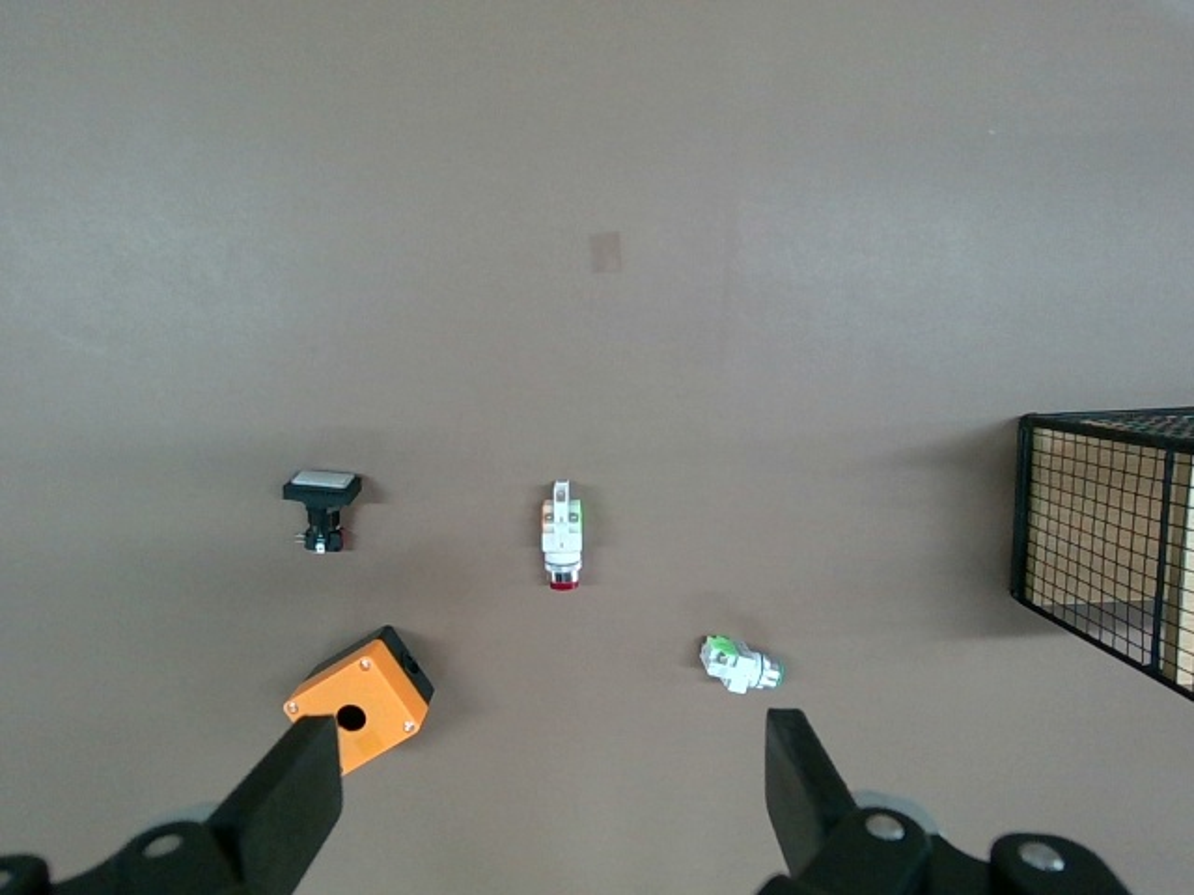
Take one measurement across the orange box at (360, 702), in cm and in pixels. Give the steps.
Physical size: about 8.0 cm
Opposite edges: (332, 659), (391, 747)
Size in pixels = sqrt((391 - 332)^2 + (747 - 659)^2) = 106 px
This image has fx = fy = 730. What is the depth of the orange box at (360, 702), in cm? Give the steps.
Distance = focal length * physical size / size in pixels = 730 * 8.0 / 106 = 55.1 cm
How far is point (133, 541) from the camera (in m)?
0.57
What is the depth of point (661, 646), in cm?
60.1
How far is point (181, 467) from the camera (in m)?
0.56
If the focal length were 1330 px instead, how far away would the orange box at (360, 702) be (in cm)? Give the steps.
Distance = focal length * physical size / size in pixels = 1330 * 8.0 / 106 = 100.4 cm
